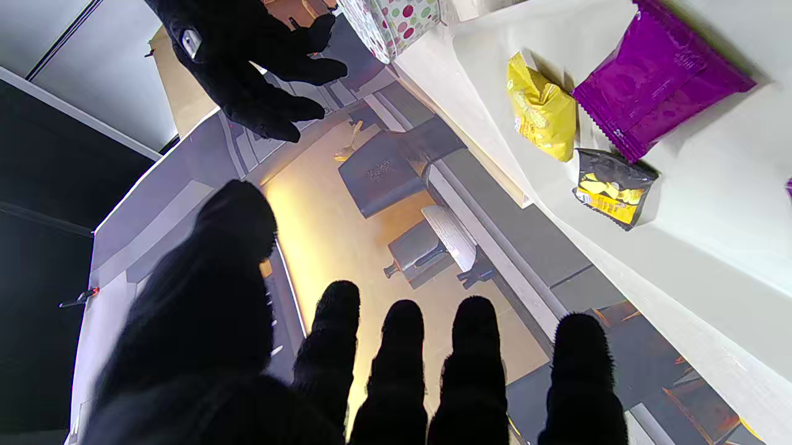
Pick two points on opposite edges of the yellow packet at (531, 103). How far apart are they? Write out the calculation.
Actual size ≈ 7.4 cm
Edge pixels: (506, 81), (575, 141)
Size in the image = √((575 - 506)² + (141 - 81)²) = 91 px
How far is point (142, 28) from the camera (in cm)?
216.8
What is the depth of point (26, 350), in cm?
169.2
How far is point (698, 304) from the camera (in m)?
0.228
